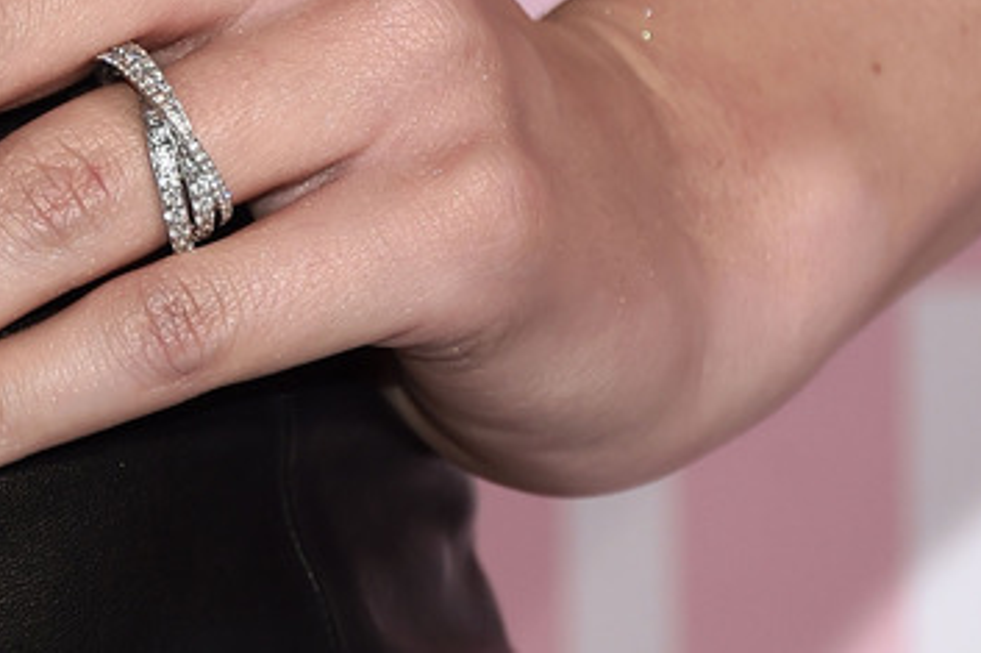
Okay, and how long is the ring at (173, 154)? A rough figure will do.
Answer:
Around 2 cm, longest side.
